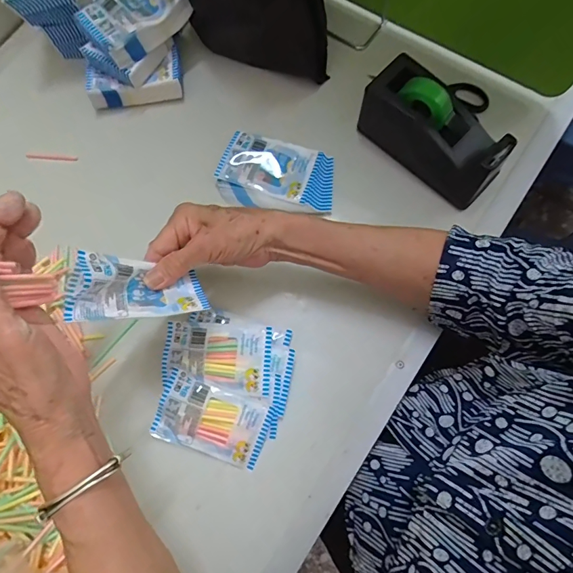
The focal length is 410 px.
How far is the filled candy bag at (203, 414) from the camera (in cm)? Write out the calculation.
Edge pixels: (158, 402), (266, 440)
Physical size ≈ 10.7 cm
Apparent size = √((266 − 158)² + (440 − 402)²) = 114 px
Distance from the camera = focal length × physical size / apparent size = 410 × 10.7 / 114 = 38.5 cm
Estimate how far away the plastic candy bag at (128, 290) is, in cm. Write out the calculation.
Edge pixels: (63, 301), (208, 301)
Physical size ≈ 11.4 cm
Apparent size = 208 − 63 = 145 px
Distance from the camera = focal length × physical size / apparent size = 410 × 11.4 / 145 = 32.2 cm
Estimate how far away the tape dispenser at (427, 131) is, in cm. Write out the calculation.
Edge pixels: (370, 82), (493, 179)
Physical size ≈ 16.2 cm
Apparent size = √((493 − 370)² + (179 − 82)²) = 157 px
Distance from the camera = focal length × physical size / apparent size = 410 × 16.2 / 157 = 42.3 cm
